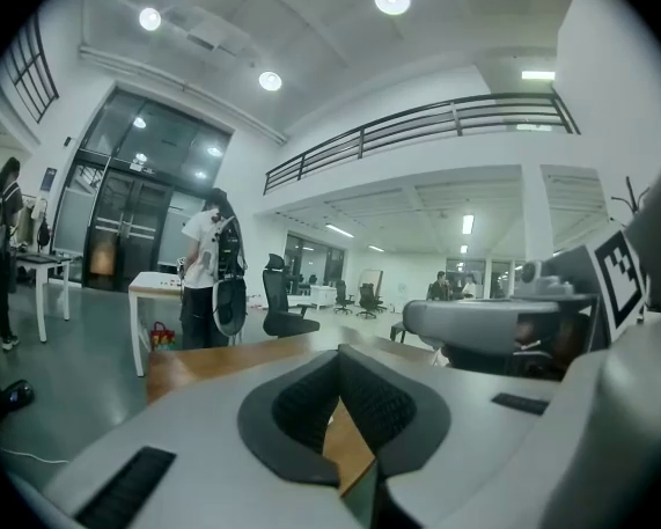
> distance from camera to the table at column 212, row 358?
47cm
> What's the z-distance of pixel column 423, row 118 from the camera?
190cm
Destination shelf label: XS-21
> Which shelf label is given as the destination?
XS-21
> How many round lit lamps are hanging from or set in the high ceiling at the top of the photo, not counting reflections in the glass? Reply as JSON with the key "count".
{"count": 3}
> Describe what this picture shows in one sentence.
A wide-angle view from a robot's gripper shows a bright, high-ceilinged indoor workspace with tables, office chairs, a few people and a railed upper level.
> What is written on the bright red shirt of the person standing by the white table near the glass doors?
The shirt that person is wearing is white, not red.
